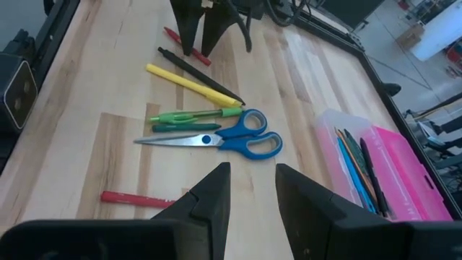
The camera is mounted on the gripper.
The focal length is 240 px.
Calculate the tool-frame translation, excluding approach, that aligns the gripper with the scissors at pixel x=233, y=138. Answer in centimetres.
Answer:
0.8 cm left and 6.0 cm down
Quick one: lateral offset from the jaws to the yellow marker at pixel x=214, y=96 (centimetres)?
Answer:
3.5 cm left
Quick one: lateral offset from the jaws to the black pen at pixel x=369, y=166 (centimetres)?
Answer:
22.7 cm right
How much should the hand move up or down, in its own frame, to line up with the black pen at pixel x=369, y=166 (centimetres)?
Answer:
14.2 cm down
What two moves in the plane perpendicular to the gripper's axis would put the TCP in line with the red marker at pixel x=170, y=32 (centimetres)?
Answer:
10.3 cm left and 7.0 cm up
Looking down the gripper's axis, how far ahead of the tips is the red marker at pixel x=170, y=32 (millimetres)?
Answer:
288 mm
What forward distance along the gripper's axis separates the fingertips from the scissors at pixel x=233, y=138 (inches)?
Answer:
7.3 in
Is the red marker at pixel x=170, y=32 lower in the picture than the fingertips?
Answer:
no
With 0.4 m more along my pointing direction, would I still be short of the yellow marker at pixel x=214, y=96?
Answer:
no
